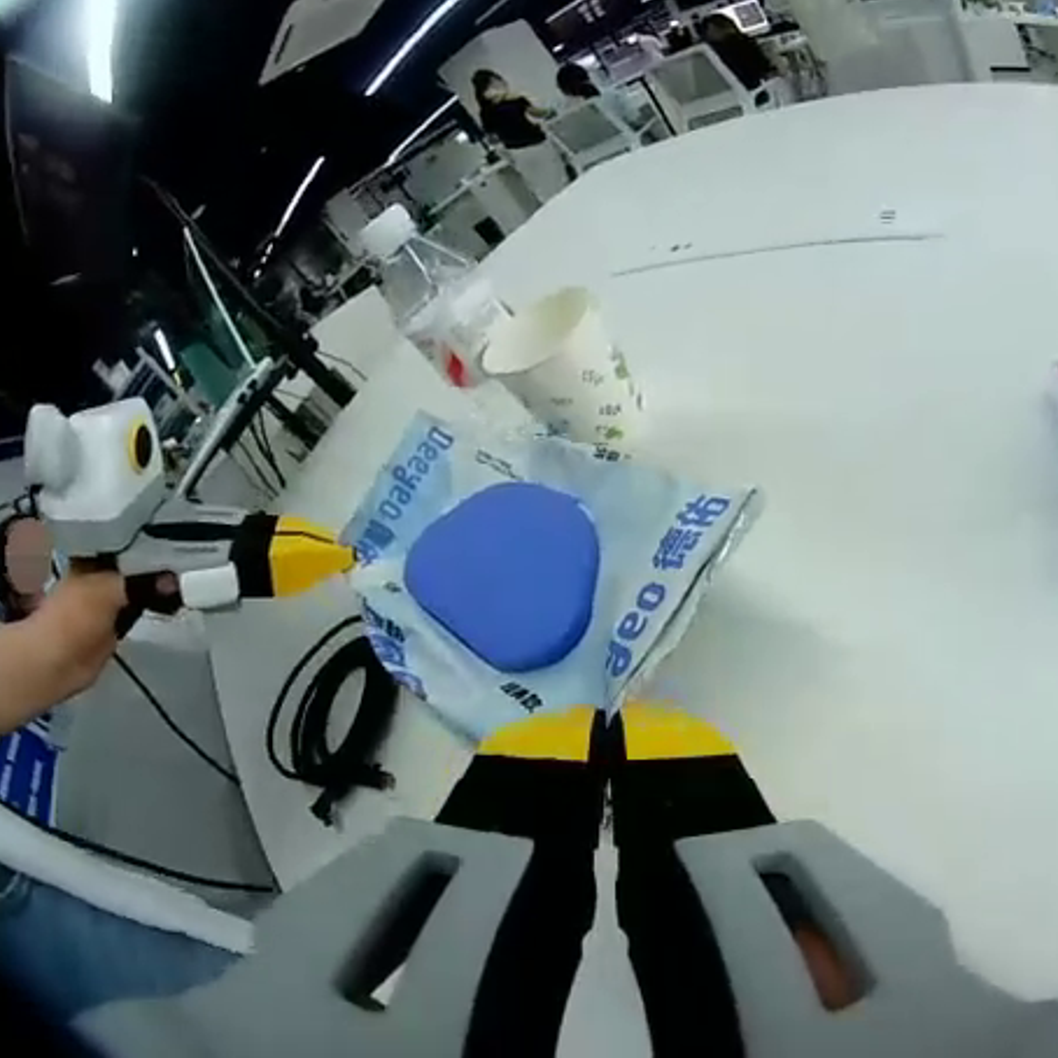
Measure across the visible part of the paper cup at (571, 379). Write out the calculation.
Physical size ≈ 5.5 cm
Edges: (523, 402), (622, 356)
Size in pixels = √((622 − 523)² + (402 − 356)²) = 109 px
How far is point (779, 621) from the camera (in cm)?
16.8
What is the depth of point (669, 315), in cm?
34.5
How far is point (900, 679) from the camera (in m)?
0.129
